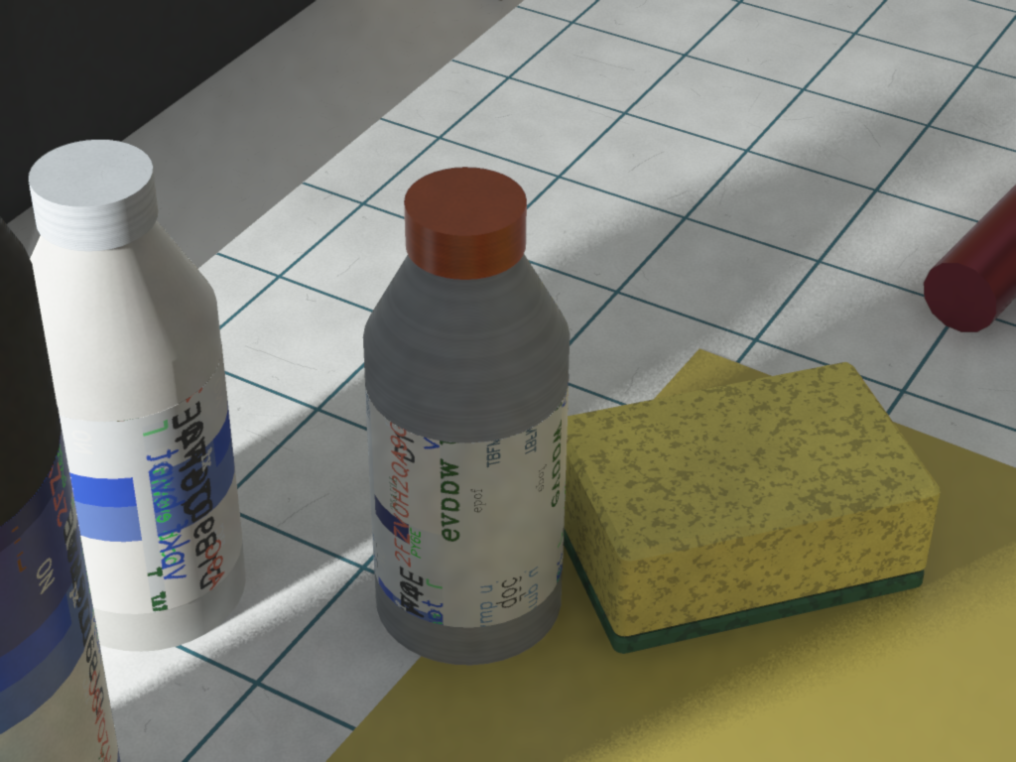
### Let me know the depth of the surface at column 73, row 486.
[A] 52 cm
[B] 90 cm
[A] 52 cm

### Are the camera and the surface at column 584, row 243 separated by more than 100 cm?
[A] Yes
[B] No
[B] No

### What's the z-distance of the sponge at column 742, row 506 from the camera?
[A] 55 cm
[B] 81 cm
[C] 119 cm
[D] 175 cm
[A] 55 cm

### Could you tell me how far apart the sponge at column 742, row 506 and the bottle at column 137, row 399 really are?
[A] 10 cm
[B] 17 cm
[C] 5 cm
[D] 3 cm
[B] 17 cm

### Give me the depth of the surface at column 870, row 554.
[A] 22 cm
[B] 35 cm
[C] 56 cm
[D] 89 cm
[C] 56 cm

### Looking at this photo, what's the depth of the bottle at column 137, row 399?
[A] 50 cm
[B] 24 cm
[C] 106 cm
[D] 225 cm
[A] 50 cm

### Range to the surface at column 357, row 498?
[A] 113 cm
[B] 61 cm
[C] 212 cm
[B] 61 cm

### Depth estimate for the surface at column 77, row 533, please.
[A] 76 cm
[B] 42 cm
[B] 42 cm

